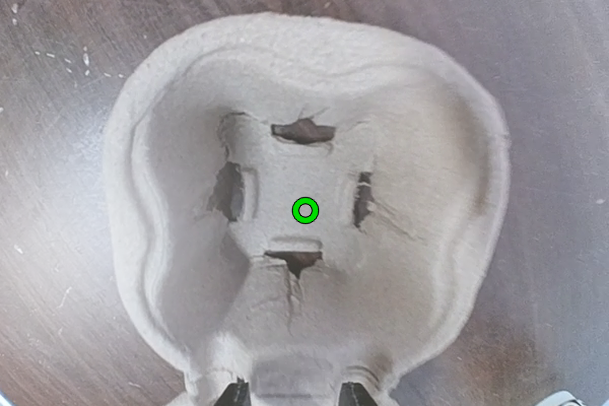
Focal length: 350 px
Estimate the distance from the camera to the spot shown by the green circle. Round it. 5 inches
